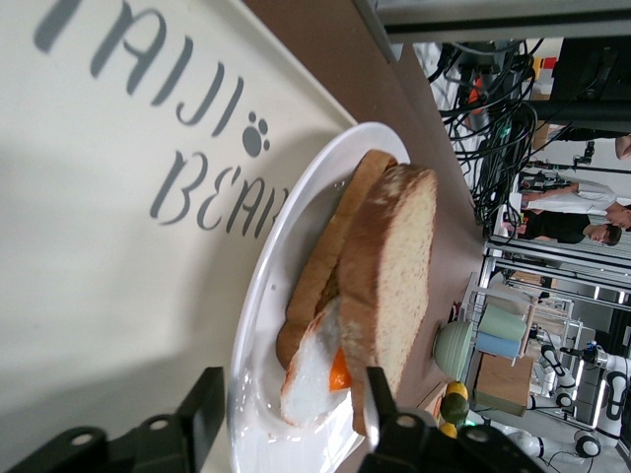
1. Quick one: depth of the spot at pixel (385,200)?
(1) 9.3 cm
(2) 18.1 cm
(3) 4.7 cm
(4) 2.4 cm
2
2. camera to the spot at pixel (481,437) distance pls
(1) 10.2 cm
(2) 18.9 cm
1
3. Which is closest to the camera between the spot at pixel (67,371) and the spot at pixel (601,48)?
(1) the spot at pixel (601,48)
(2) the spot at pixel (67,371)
2
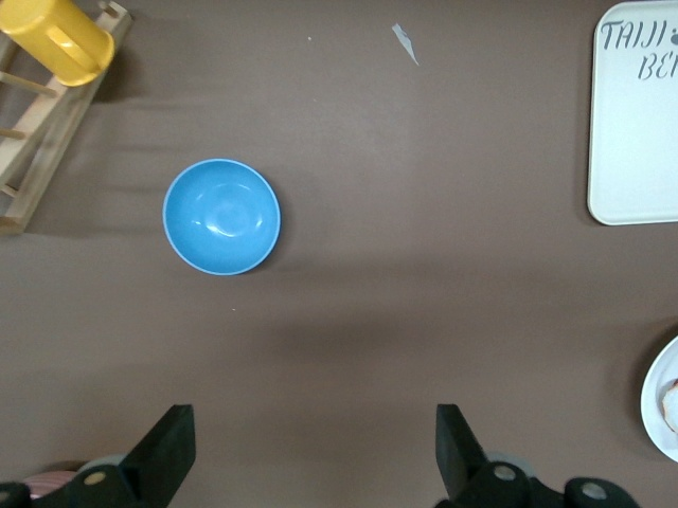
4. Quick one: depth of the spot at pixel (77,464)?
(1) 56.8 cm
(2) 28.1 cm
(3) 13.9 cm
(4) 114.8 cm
1
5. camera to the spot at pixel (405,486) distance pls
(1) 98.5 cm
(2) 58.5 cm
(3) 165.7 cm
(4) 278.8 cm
2
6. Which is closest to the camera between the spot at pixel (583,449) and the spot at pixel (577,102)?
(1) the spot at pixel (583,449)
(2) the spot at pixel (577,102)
2
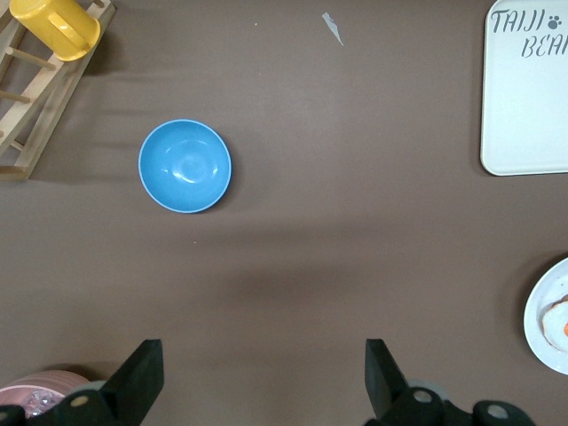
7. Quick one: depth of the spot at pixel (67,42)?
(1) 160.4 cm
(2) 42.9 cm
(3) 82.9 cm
2
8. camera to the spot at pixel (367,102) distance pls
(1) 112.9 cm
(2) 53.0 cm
2
